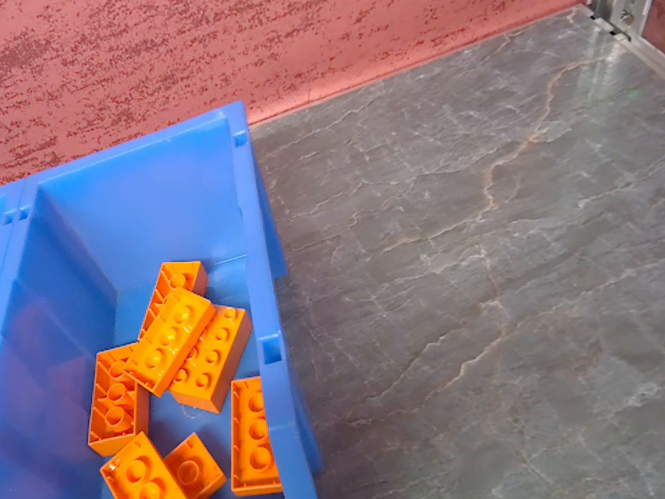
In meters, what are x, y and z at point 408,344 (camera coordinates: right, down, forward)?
(0.043, 0.056, 0.317)

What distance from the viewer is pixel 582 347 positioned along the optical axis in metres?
0.303

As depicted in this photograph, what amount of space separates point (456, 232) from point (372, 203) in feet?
0.215

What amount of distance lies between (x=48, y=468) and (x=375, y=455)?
177 mm

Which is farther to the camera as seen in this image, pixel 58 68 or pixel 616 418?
pixel 58 68

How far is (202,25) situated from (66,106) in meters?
0.148

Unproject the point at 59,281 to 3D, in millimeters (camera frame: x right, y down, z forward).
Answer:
(-175, 18, 290)

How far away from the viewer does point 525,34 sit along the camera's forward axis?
49.4 centimetres

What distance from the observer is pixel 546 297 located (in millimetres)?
327

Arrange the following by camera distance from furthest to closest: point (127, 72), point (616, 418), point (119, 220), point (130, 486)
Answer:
point (127, 72) → point (119, 220) → point (616, 418) → point (130, 486)

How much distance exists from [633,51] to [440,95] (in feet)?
0.466

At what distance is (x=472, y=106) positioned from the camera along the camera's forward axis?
0.448 m

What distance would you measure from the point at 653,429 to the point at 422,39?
1.223 ft

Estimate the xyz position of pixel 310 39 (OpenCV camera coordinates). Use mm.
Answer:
(-26, -178, 485)

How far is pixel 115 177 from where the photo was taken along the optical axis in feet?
1.007

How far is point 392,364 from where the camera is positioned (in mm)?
310

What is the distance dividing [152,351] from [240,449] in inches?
3.16

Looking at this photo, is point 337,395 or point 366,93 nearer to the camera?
point 337,395

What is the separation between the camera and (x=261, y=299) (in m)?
0.211

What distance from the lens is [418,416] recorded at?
28.8cm

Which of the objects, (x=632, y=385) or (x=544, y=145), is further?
(x=544, y=145)

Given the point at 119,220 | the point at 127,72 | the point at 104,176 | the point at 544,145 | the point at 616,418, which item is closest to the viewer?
the point at 616,418

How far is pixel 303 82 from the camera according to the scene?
0.513m
